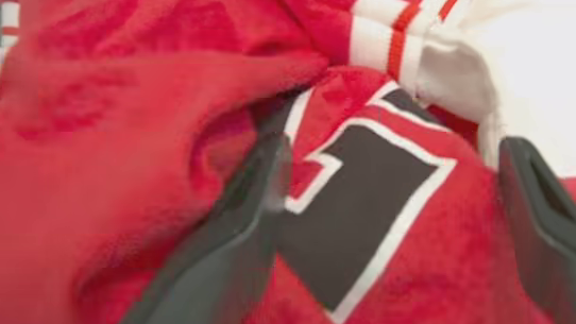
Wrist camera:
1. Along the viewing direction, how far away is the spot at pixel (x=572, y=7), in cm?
It's 19.3 cm away.
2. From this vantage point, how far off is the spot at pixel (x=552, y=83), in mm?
The camera is 175 mm from the spot at pixel (x=552, y=83).
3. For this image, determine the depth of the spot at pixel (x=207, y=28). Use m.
0.138 m from the camera.
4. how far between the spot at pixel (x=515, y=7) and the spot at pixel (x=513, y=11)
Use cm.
0.3 cm
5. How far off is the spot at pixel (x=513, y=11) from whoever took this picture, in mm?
The spot at pixel (x=513, y=11) sits about 193 mm away.
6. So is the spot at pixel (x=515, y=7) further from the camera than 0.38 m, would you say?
No.
